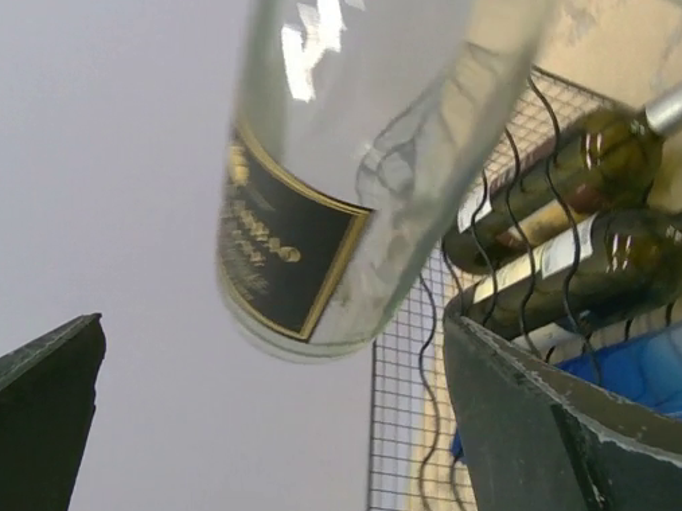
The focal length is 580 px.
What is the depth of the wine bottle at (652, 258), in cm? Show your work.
True span ≈ 6.3 cm
Opposite edges: (635, 209), (668, 301)
Span in the image = √((668 - 635)² + (301 - 209)²) = 98 px
Distance from the camera = focal length × true span / span in the image = 580 × 6.3 / 98 = 37.3 cm
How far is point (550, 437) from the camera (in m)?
0.086
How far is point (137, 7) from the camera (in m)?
0.628
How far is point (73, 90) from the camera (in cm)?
60.0
